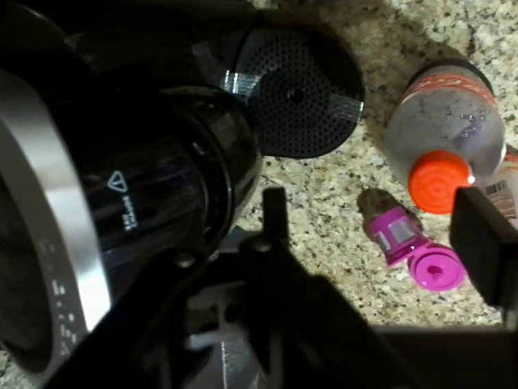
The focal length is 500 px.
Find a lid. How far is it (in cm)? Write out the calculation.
Pixel: (441, 170)
Edge pixels: (418, 207), (455, 154)
Size in pixels = √((455 − 418)² + (207 − 154)²) = 65 px
Physical size ≈ 3.2 cm
Distance from the camera = focal length × physical size ÷ size in pixels = 500 × 3.2 ÷ 65 = 24.6 cm
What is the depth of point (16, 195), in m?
0.156
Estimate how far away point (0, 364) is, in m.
0.564
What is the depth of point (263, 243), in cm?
12.4
